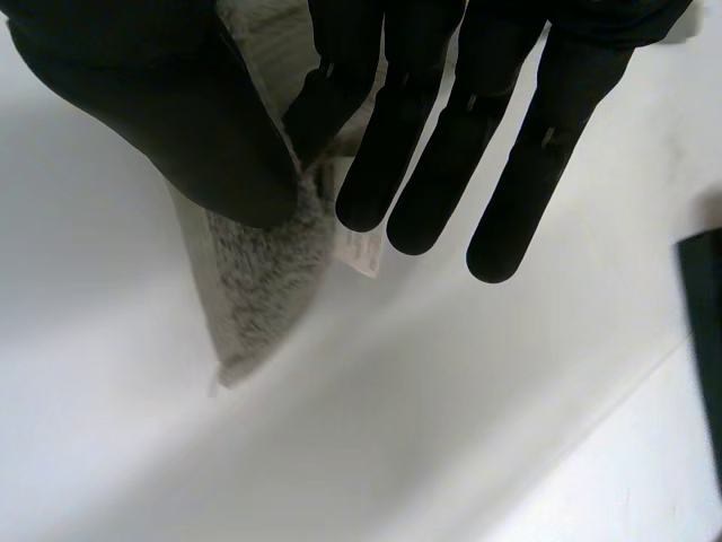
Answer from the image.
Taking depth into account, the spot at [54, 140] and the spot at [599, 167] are 270 mm apart.
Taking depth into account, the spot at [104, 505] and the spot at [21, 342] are 70 mm apart.
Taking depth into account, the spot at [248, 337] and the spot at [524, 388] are 151 mm apart.
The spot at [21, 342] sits 157 mm from the camera.
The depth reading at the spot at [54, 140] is 158 mm.
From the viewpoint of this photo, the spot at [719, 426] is 299 mm away.
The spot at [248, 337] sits 183 mm from the camera.
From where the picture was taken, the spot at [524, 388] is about 240 mm away.
